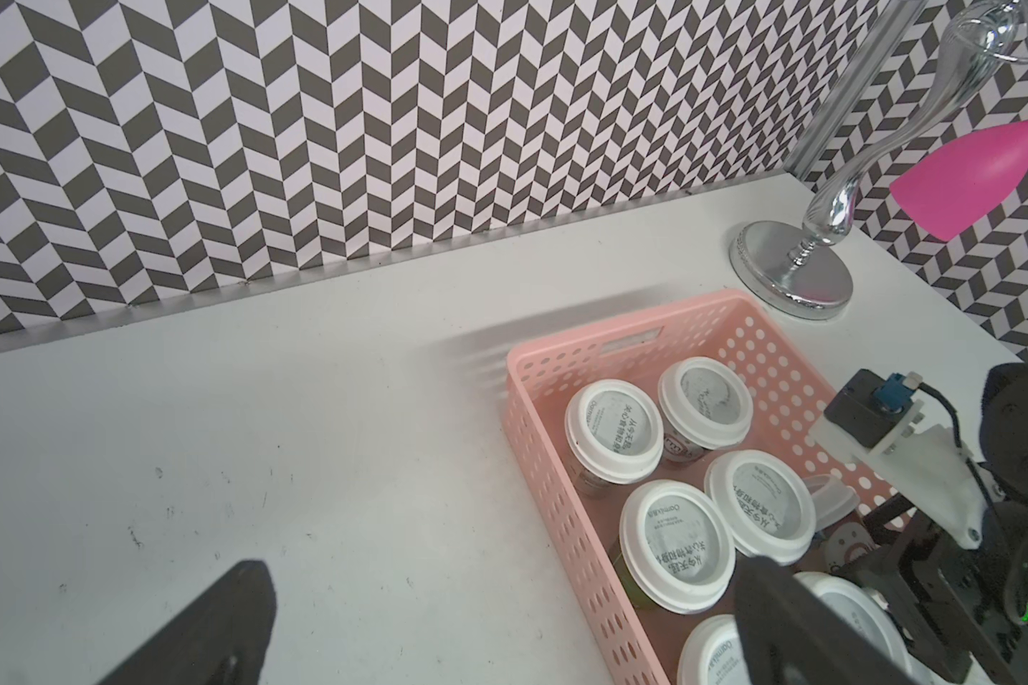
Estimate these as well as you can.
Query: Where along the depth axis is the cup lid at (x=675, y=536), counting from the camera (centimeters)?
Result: 31.0 cm
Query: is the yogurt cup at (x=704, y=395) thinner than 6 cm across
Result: no
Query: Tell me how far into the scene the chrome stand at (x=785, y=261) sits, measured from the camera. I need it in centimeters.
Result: 60.4 cm
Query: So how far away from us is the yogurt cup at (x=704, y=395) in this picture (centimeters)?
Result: 38.2 cm
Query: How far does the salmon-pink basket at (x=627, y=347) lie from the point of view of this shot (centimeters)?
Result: 43.7 cm
